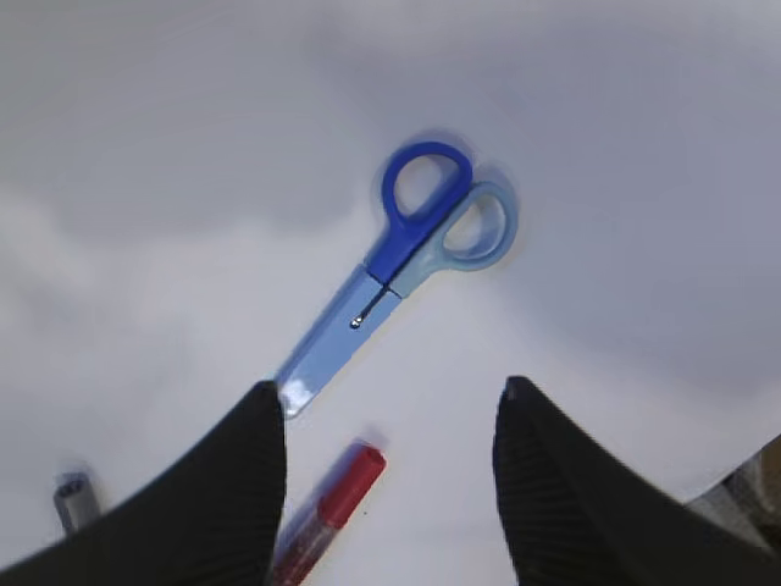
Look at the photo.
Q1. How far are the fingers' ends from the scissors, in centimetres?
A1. About 10.4 cm.

